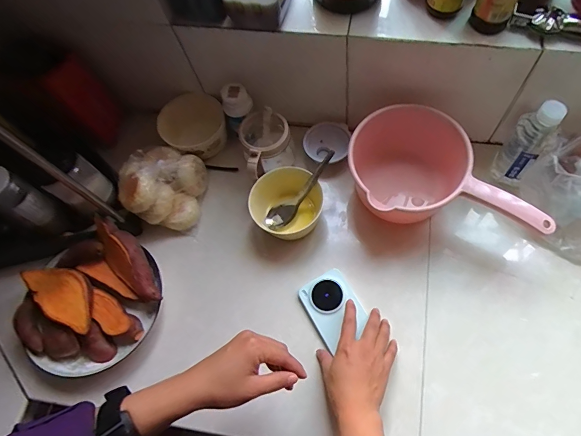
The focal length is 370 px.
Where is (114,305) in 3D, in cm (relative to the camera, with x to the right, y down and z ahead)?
(-23.9, 12.0, 53.1)

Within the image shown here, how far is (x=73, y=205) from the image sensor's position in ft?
1.789

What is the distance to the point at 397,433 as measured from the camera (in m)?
0.453

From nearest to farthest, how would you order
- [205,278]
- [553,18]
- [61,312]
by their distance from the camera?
[553,18] < [61,312] < [205,278]

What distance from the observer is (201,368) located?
366 mm

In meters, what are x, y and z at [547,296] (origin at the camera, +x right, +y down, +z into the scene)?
(0.355, 0.108, 0.481)

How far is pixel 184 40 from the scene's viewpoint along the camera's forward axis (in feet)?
1.658

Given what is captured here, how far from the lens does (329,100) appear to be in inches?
27.12

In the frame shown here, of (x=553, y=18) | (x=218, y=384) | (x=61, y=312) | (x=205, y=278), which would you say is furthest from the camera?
(x=205, y=278)

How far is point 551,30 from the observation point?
40.7cm

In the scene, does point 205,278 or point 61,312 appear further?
point 205,278

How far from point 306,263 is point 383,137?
22.4 centimetres

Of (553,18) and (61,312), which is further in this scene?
(61,312)

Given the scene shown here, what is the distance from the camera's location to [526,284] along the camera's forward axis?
0.490 meters

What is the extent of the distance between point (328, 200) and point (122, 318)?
0.331 m

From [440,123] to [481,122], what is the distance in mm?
80

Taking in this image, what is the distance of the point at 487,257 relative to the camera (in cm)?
51.1

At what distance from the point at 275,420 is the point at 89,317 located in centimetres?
26.8

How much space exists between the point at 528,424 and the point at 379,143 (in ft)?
1.377

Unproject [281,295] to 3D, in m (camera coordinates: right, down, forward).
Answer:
(-0.011, 0.113, 0.544)

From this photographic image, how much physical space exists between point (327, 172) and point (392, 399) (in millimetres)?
340

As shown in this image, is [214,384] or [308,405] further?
[308,405]

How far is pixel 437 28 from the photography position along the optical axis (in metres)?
0.448
